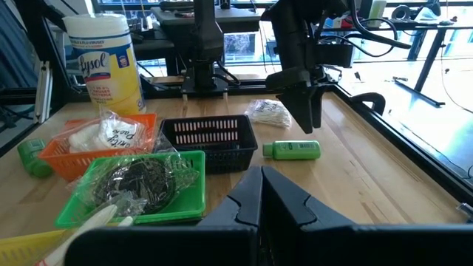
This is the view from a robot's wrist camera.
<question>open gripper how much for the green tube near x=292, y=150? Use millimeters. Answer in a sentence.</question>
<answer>To grasp the green tube near x=292, y=150, the gripper must open about 33 mm.</answer>
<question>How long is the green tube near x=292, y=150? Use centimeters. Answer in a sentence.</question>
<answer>A ruler laid along the green tube near x=292, y=150 would read about 10.0 cm.</answer>
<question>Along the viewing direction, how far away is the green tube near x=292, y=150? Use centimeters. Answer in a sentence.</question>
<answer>The green tube near x=292, y=150 is at a depth of 40.7 cm.</answer>
